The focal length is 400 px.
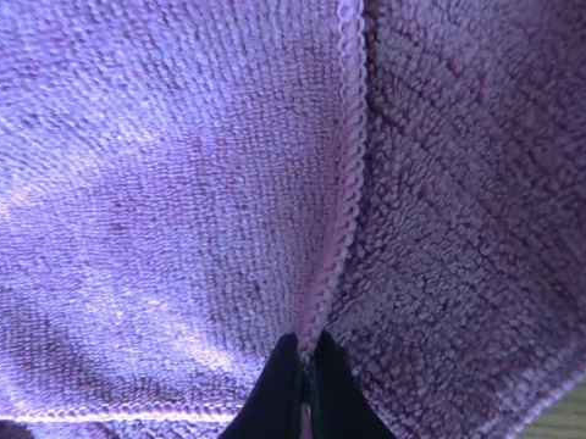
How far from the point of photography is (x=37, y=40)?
0.310ft

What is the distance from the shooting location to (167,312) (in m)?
0.10

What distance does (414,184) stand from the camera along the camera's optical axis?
0.289 feet

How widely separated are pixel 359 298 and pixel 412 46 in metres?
0.06

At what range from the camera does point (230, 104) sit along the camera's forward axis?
0.09 meters

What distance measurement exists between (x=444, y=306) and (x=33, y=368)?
0.12 meters

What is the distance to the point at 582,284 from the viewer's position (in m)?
0.09

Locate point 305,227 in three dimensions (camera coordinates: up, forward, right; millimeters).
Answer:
(-2, 96, 3)

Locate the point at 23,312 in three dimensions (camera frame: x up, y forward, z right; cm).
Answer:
(-2.7, 11.4, -7.7)

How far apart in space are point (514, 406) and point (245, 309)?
68mm

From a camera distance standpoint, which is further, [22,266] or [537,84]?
[22,266]

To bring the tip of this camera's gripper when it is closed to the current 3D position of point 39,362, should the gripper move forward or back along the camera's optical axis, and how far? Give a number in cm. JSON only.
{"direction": "forward", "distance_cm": 2.1}

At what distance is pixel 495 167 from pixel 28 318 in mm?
129

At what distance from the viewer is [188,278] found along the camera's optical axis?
0.10 meters

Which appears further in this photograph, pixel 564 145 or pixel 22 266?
pixel 22 266

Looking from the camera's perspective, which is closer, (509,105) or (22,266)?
(509,105)

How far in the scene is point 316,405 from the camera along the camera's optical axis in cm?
6.4

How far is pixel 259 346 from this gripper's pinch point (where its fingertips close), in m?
0.01

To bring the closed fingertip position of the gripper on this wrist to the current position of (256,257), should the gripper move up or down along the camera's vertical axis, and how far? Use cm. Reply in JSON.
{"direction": "up", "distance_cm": 2.5}

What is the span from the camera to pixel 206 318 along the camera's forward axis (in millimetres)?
103

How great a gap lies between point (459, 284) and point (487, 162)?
2.8 cm

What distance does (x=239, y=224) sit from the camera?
3.88 inches

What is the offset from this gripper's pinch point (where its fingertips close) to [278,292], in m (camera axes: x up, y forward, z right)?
(0.016, 0.004, -0.005)

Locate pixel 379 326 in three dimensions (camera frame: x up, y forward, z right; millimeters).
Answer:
(-26, 95, 21)

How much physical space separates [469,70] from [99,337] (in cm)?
11.6
